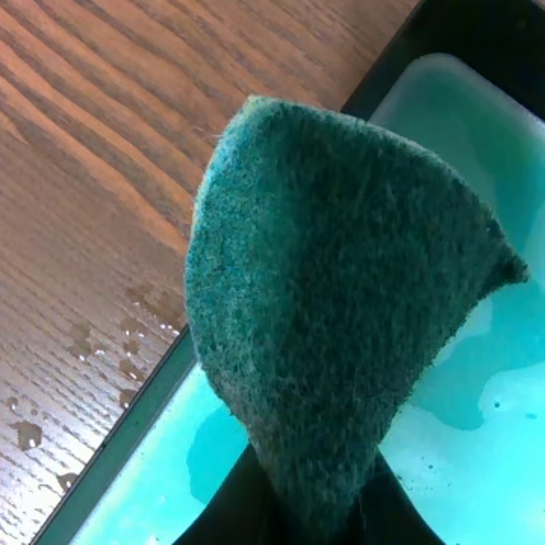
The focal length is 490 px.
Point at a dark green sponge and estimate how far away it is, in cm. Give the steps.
Location: (348, 256)
Edges: (227, 405), (417, 146)
Span in pixels = sqrt((417 - 227)^2 + (405 - 146)^2) = 321 px
True span: about 4.9 cm
Distance from the camera = focal length * true span / span in pixels = 490 * 4.9 / 321 = 7.5 cm
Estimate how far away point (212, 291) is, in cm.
7.5
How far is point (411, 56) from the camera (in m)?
0.184
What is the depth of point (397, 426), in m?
0.178
